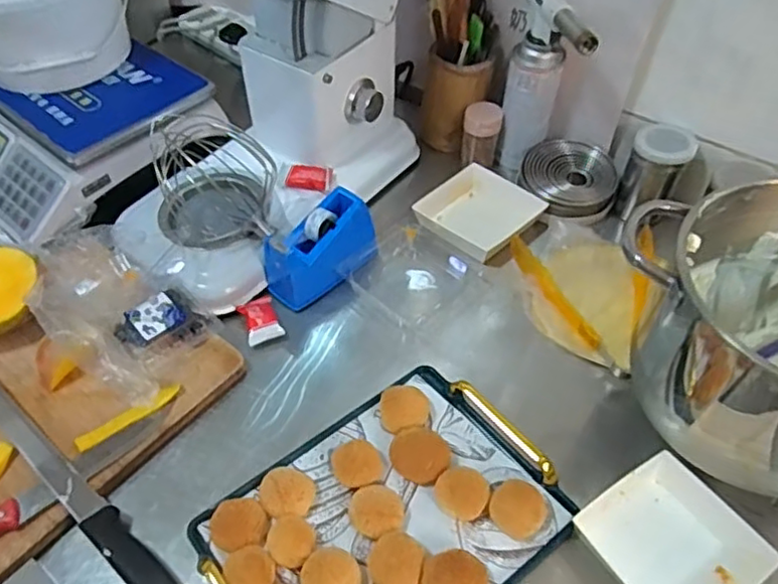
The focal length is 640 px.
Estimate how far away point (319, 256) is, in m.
0.73
